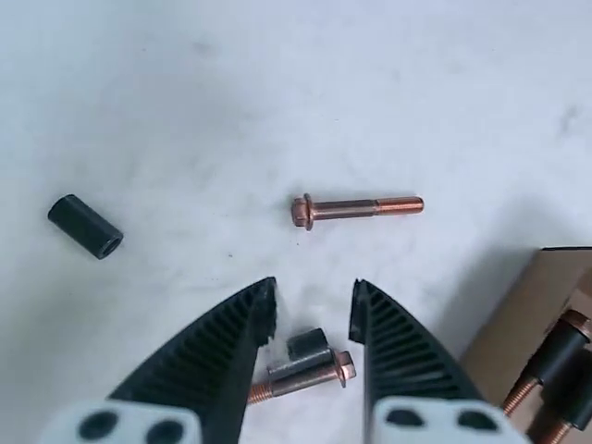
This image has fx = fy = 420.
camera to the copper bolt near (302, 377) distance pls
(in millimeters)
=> That's 213 millimeters.
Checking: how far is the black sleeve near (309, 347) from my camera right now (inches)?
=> Estimated at 8.3 inches.
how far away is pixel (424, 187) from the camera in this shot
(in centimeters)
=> It's 23.3 centimeters away.
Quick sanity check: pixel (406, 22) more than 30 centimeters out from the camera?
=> no
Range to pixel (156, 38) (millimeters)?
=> Depth: 226 millimeters.
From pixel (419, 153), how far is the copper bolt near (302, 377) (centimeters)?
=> Roughly 13.7 centimeters.
